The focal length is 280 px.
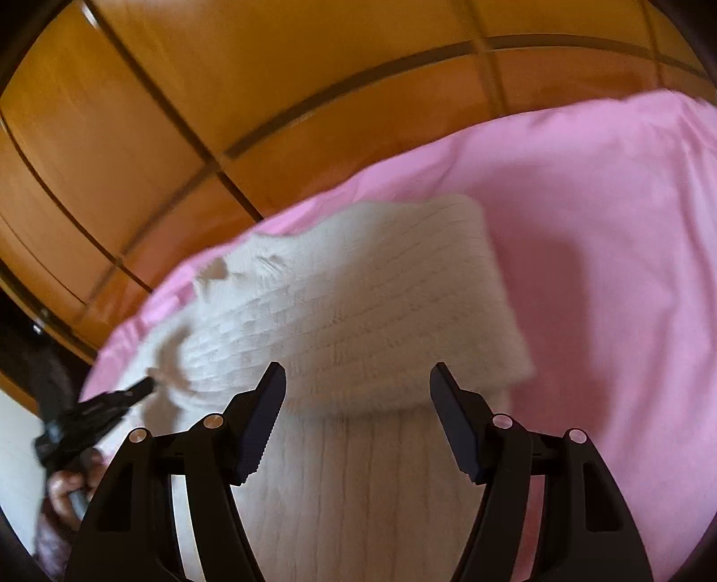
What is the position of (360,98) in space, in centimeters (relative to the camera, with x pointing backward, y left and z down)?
(-26.0, -0.1, -23.4)

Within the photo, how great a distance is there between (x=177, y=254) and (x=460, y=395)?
0.540 meters

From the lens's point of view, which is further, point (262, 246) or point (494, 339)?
point (262, 246)

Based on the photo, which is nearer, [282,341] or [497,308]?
[497,308]

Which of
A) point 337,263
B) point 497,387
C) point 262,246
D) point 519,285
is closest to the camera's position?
point 497,387

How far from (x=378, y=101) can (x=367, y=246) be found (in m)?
0.197

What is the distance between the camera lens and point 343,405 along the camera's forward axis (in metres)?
0.156

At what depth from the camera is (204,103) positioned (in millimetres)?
245

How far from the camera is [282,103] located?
0.857ft

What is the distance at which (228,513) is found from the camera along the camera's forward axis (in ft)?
0.139

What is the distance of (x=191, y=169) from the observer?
0.320 m

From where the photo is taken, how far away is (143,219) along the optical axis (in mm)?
375

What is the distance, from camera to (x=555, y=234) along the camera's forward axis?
168mm

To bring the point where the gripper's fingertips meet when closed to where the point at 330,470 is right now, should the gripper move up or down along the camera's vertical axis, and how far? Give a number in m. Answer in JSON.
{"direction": "down", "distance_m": 0.065}

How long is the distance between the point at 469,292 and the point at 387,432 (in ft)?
0.302

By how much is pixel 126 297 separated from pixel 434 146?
30.00 inches

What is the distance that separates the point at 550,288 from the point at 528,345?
4.5 cm

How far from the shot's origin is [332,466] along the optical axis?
5.70 inches

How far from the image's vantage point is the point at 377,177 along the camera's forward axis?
30.4 centimetres

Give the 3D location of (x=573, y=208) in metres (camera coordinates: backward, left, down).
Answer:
(-0.168, -0.174, -0.075)

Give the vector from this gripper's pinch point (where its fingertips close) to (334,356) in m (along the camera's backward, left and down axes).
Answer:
(-0.039, 0.016, -0.002)

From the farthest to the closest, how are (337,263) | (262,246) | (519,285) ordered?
(262,246) → (337,263) → (519,285)

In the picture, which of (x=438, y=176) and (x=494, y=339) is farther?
(x=438, y=176)

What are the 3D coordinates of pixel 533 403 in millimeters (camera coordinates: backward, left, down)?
(-125, -96, 57)

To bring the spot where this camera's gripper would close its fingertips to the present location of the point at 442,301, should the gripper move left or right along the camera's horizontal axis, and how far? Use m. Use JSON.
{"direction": "right", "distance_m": 0.047}

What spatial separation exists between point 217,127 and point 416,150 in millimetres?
257

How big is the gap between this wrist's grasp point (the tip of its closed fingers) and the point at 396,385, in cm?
2.6
